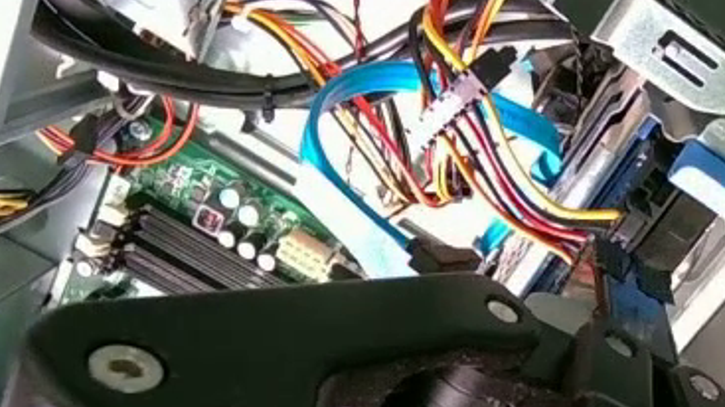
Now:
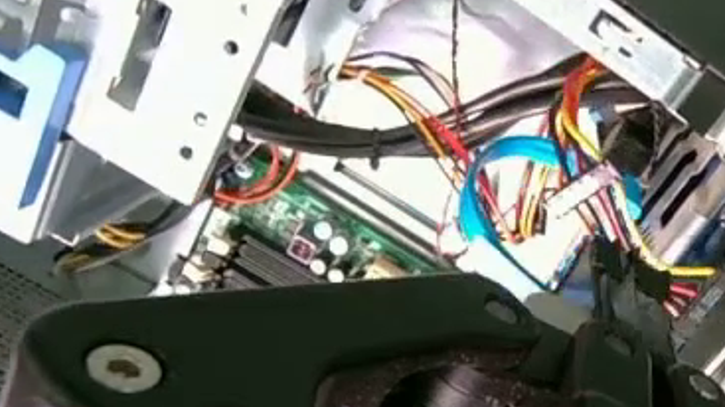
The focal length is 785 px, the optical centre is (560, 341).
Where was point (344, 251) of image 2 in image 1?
[256, 222]
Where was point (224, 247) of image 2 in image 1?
[118, 217]
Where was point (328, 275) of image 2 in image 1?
[239, 249]
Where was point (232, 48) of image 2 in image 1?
out of view
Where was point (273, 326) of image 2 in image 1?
on the gripper
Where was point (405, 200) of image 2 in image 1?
hidden
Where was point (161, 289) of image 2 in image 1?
[62, 267]
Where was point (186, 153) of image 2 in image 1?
out of view
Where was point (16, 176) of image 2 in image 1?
out of view
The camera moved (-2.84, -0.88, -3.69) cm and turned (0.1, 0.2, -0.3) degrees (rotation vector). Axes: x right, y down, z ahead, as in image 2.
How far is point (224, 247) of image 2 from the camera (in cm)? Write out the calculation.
Same point in image 1: (118, 217)
Lens distortion: small
With the camera's turn undone = (118, 217) rotated by (-0.1, -0.2, 0.3) degrees = (115, 216)
Disparity in x = 115 - 224 = -109 px
Pixels from centre = 115 - 560 = -445 px
Depth = (focal length * move right - pixels from centre * move ahead) / disparity = (785 * (-2.84) - (-445) * (-3.69)) / (-109) = (-2229.4 - 1642.05) / (-109) = -3871.45 / (-109) = 35.5 cm
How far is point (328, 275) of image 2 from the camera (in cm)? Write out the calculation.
Same point in image 1: (239, 249)
Lens distortion: small
With the camera's turn undone = (239, 249) rotated by (-0.1, -0.2, 0.3) degrees = (236, 249)
Disparity in x = 236 - 328 = -92 px
Pixels from centre = 236 - 560 = -324 px
Depth = (focal length * move right - pixels from centre * move ahead) / disparity = (785 * (-2.84) - (-324) * (-3.69)) / (-92) = (-2229.4 - 1195.56) / (-92) = -3424.96 / (-92) = 37.2 cm
